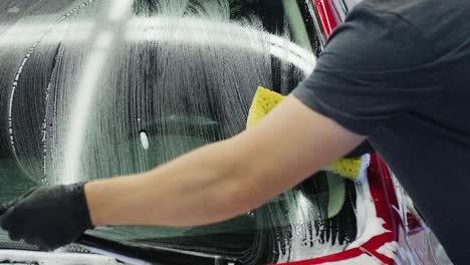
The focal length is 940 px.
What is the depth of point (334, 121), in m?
0.993
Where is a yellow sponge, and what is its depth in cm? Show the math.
Pixel: (336, 167)
Opposite edges: (253, 98), (364, 177)
Apparent span = sqrt((364 - 253)^2 + (177 - 98)^2) = 136 px
Real span ≈ 20.5 cm
Depth = focal length * real span / apparent span = 940 * 20.5 / 136 = 141.7 cm
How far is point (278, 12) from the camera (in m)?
1.717
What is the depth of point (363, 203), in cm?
137.5
